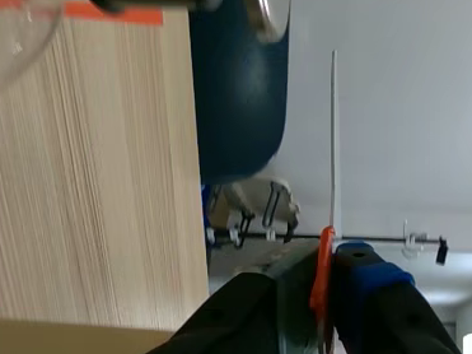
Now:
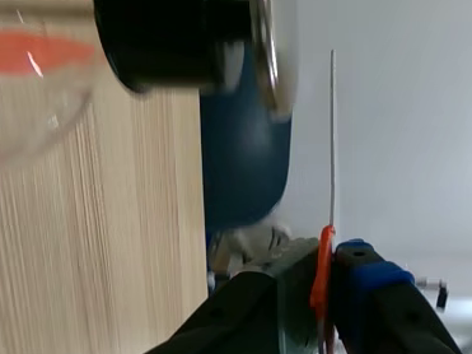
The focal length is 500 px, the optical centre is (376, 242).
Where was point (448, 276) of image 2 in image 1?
[448, 232]
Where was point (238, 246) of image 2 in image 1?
[237, 200]
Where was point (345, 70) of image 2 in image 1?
[344, 16]
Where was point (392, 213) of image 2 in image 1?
[392, 167]
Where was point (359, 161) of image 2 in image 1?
[358, 113]
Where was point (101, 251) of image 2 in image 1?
[91, 199]
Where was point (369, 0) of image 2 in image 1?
out of view
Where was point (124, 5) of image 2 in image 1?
out of view
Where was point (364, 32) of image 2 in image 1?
out of view
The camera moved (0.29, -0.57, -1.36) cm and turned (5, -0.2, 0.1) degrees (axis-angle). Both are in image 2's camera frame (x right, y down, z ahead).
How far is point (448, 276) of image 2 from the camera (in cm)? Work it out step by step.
In image 1: (448, 232)
Lens distortion: small
Corrected for the turn = (448, 232) rotated by (-5, 0.2, -0.1) degrees = (450, 276)
Shift in x = 450 - 448 = 2 px, too small to triangulate
Depth by eye ≈ 257.7 cm
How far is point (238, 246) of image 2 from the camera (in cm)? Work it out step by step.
In image 1: (237, 200)
Lens distortion: small
Corrected for the turn = (237, 200) rotated by (-5, 0.2, -0.1) degrees = (239, 244)
Shift in y = 244 - 246 = -2 px, too small to triangulate
Depth by eye ≈ 238.2 cm
